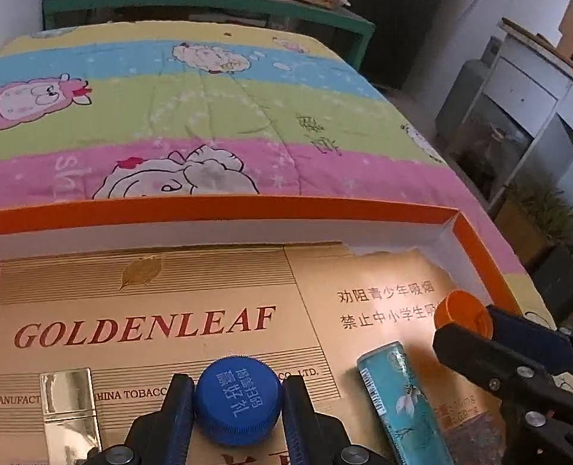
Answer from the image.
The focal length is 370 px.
what is distance of the striped cartoon-sheep quilt at 187,110 to the camera
Answer:
27.6cm.
what is distance of the gold printed cardboard sheet at 152,323 to the camera
Answer:
14.0cm.
what is distance of point 462,316 to the camera
Answer:
16.1cm.
what is distance of the shallow orange-rimmed cardboard box lid at 187,209 to the camera
Answer:
15.8cm.
what is distance of the round blue plastic bottle cap at 239,399 to the camera
Answer:
11.1cm.
what is distance of point 298,388 to the camera
Answer:
10.8cm.
From the viewpoint of this shot, is point 457,431 under 30cm away? Answer yes or no.
Answer:
Yes.
Tell me how far into the scene point 148,13 sits, measured from the camera.
Answer:
90.5cm.
